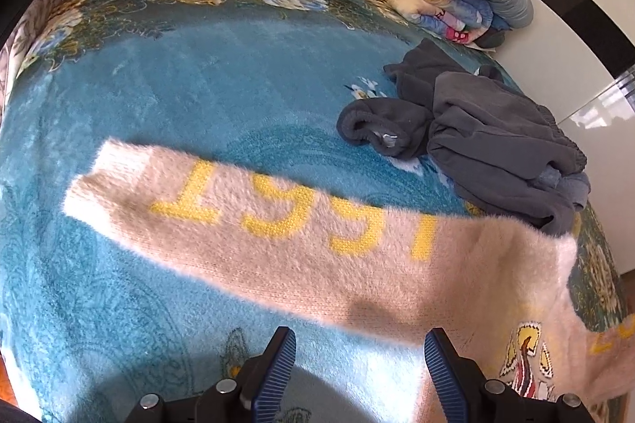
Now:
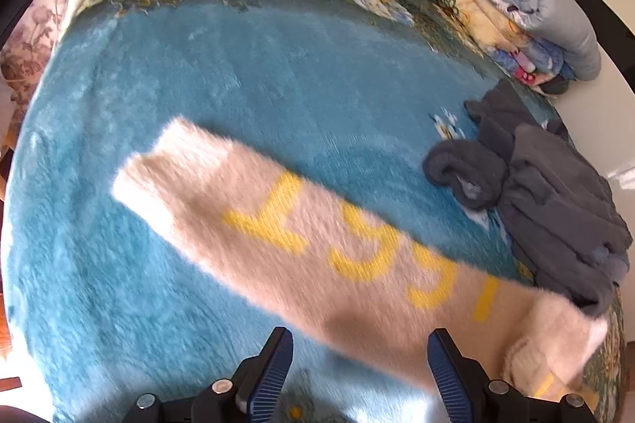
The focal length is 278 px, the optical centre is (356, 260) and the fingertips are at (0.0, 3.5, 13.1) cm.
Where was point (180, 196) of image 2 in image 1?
[115, 199]
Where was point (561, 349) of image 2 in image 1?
[529, 275]
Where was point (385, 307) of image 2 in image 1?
[305, 258]
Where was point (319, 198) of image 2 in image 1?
[230, 175]
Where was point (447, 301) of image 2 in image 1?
[376, 245]
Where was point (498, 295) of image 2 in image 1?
[437, 231]
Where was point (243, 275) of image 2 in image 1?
[167, 250]
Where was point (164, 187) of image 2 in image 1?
[101, 195]
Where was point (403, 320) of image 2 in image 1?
[326, 268]
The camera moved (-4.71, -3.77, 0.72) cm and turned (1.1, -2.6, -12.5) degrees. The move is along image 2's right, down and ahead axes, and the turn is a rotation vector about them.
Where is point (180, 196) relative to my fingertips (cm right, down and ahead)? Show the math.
In image 1: (115, 199)
Lens distortion: too large to triangulate
Estimated depth: about 14.1 cm
Right of the camera: about -10.7 cm
Down from the camera: about -3.9 cm
Offset = (right, down, depth) - fingertips = (-10.7, -3.9, 14.1) - (0.0, 3.5, 13.1) = (-10.7, -7.4, 1.0) cm
Between the fingers? no
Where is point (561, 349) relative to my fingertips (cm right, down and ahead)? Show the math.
In image 1: (529, 275)
Lens distortion: too large to triangulate
Estimated depth: about 23.6 cm
Right of the camera: about 22.9 cm
Down from the camera: about 10.0 cm
Offset = (right, down, depth) - fingertips = (22.9, 10.0, 23.6) - (0.0, 3.5, 13.1) = (22.9, 6.5, 10.5) cm
Between the fingers? no
